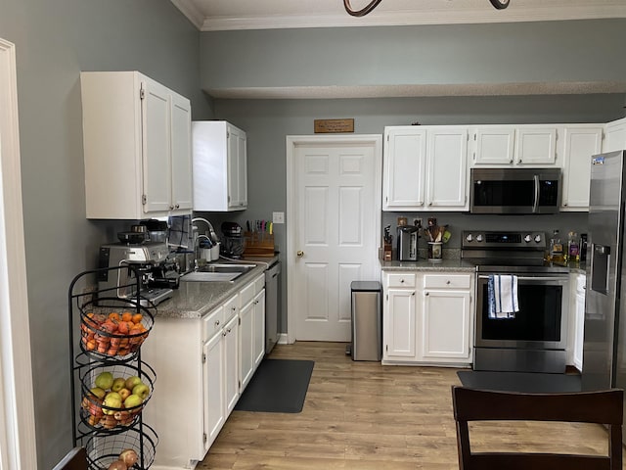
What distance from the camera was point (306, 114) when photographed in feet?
14.9

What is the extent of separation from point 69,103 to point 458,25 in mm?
3169

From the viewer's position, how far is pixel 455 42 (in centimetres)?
390

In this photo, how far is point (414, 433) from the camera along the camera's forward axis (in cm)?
293

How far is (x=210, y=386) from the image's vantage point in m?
2.55

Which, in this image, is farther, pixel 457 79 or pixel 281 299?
pixel 281 299

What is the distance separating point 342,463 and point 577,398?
1.72m

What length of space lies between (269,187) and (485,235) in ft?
7.17

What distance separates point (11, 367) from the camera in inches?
71.7

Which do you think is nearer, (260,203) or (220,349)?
(220,349)

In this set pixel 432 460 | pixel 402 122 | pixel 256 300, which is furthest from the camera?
pixel 402 122

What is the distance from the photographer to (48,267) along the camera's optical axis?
2.05m

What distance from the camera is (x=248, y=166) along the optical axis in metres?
4.65

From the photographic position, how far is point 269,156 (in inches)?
182

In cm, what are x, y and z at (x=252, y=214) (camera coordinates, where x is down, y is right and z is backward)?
(-21, -62, -469)

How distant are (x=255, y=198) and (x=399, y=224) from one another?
1.48 m

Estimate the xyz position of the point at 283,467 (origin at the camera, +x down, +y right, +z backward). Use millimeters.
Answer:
(1315, -169, -2564)

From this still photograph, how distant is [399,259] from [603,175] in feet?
5.91

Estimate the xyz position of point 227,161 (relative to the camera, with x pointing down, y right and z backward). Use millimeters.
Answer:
(-627, -727, -3846)

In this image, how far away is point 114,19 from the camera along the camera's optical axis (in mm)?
2635

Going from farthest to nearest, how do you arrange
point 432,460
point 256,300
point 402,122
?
point 402,122 → point 256,300 → point 432,460

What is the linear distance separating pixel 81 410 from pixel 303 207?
301 centimetres
